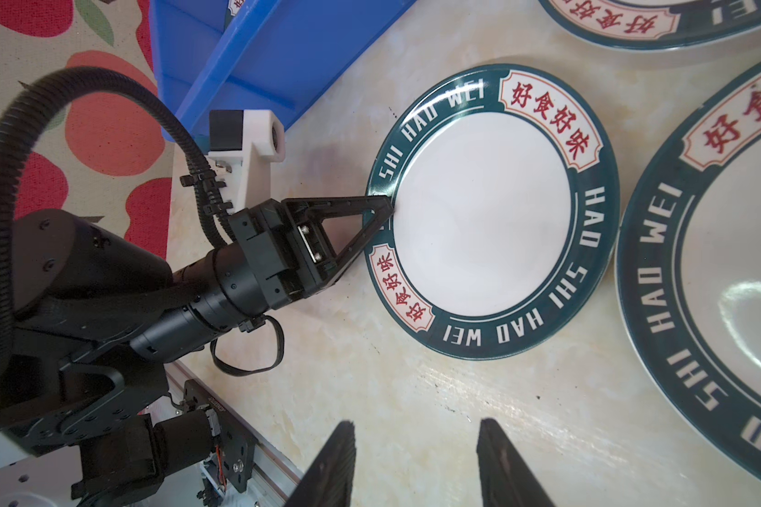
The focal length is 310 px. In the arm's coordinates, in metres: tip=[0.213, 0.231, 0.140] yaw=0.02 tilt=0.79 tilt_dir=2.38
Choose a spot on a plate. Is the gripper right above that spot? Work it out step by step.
Plate: pixel (485, 209)
Spot straight below the gripper: (528, 355)
Gap right in the image ≈ -0.026 m
Gap up in the image ≈ 0.093 m
Image right, in the arm's axes = (cos(yaw), sin(yaw)) = (cos(0.02), sin(0.02)) = (1.000, 0.020)
Image up, in the arm's axes = (-sin(yaw), cos(yaw)) = (-0.020, 1.000)
Move = gap right * image right + gap up * image up = -0.026 * (1.000, 0.020) + 0.093 * (-0.020, 1.000) = (-0.028, 0.092) m
Target = tip + move = (0.213, 0.231) + (-0.028, 0.092) = (0.185, 0.323) m
Distance to move = sqrt((-0.028)^2 + 0.092^2) = 0.096 m
Lined up (within 0.02 m)? 0.096 >= 0.02, so no
